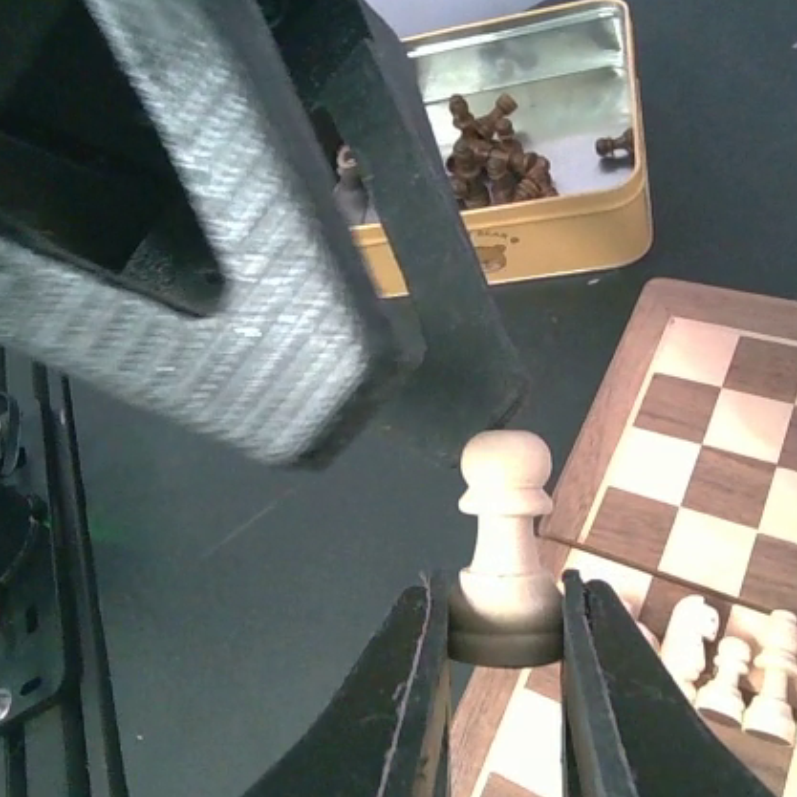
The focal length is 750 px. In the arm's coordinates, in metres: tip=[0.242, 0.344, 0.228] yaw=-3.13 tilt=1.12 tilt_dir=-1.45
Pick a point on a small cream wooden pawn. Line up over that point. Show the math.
Small cream wooden pawn: at (503, 599)
Going straight down, the gripper lands at: (503, 623)
Offset right in the image: about 0.002 m
Offset up in the image: about 0.000 m
Image right, in the arm's axes = (cos(yaw), sin(yaw)) = (cos(-3.13), sin(-3.13)) = (-1.000, -0.012)
Image up, in the arm's axes = (-sin(yaw), cos(yaw)) = (0.012, -1.000)
Move = offset right * image right + offset up * image up = 0.002 * (-1.000, -0.012) + 0.000 * (0.012, -1.000) = (-0.002, 0.000) m
Target = tip + move = (0.242, 0.344) + (-0.002, 0.000) = (0.240, 0.344) m
Distance to move = sqrt((-0.002)^2 + 0.000^2) = 0.002 m
Lined up before the move (within 0.02 m)? 0.002 < 0.02, so yes
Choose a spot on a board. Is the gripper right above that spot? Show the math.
Board: at (753, 423)
Going straight down, the gripper lands at: (503, 623)
Offset right in the image: about 0.065 m
Offset up in the image: about 0.140 m
Image right, in the arm's axes = (cos(yaw), sin(yaw)) = (cos(-3.13), sin(-3.13)) = (-1.000, -0.012)
Image up, in the arm's axes = (-sin(yaw), cos(yaw)) = (0.012, -1.000)
Move = offset right * image right + offset up * image up = 0.065 * (-1.000, -0.012) + 0.140 * (0.012, -1.000) = (-0.063, -0.141) m
Target = tip + move = (0.242, 0.344) + (-0.063, -0.141) = (0.179, 0.203) m
Distance to move = sqrt((-0.063)^2 + (-0.141)^2) = 0.154 m
Lined up (within 0.02 m)? 0.154 >= 0.02, so no
